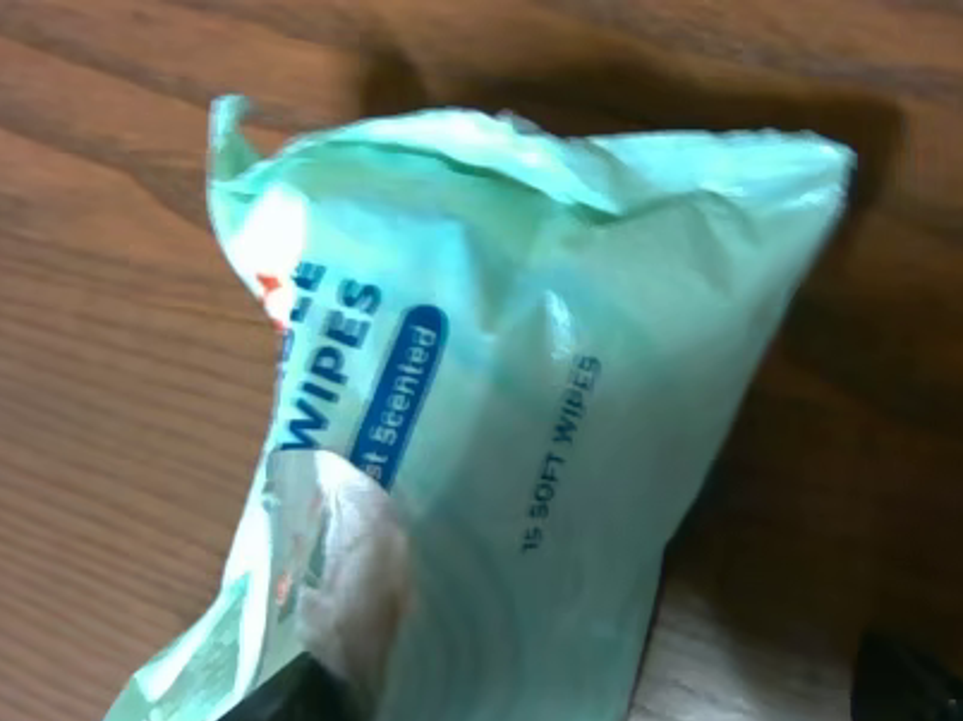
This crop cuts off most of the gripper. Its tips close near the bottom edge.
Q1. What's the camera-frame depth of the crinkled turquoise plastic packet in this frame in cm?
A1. 7.6cm

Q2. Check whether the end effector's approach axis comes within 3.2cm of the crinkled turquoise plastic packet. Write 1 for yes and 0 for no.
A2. 0

